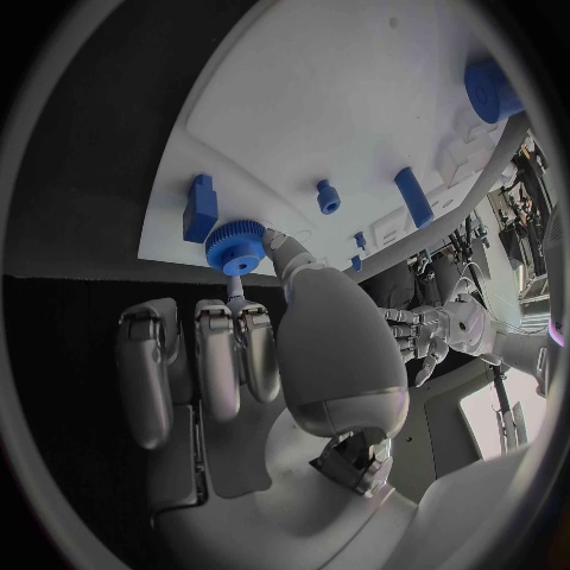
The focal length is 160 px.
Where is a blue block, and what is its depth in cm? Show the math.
Pixel: (200, 208)
Edges: (200, 175), (200, 242)
Size in the image = 242 - 175 = 67 px
Actual size ≈ 3.0 cm
Depth = focal length · actual size / size in the image = 160 · 3.0 / 67 = 7.2 cm
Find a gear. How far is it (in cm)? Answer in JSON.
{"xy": [236, 246], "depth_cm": 12.4}
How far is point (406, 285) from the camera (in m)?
1.108
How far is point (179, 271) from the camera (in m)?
0.164
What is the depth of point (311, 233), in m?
0.167
